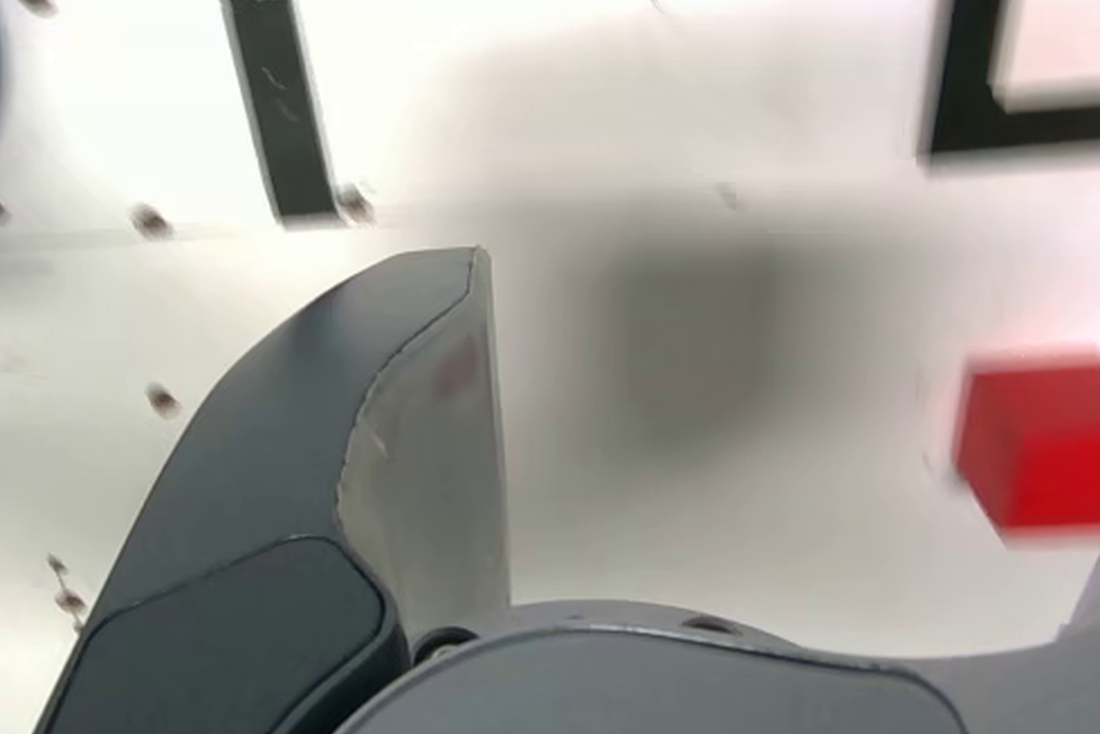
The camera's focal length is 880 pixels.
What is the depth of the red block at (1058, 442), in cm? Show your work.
True span ≈ 5.2 cm
Opposite edges: (1056, 359), (1062, 528)
Apparent span = √((1062 - 1056)² + (528 - 359)²) = 169 px
Distance = focal length × true span / apparent span = 880 × 5.2 / 169 = 27.1 cm
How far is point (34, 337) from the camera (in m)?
0.295
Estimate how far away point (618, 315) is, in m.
0.278
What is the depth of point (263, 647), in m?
0.068
